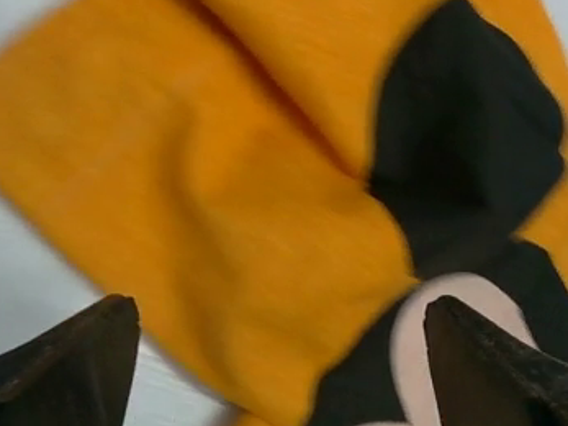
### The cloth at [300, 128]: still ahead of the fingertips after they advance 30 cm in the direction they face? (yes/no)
no

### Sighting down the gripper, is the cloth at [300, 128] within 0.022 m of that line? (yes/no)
no

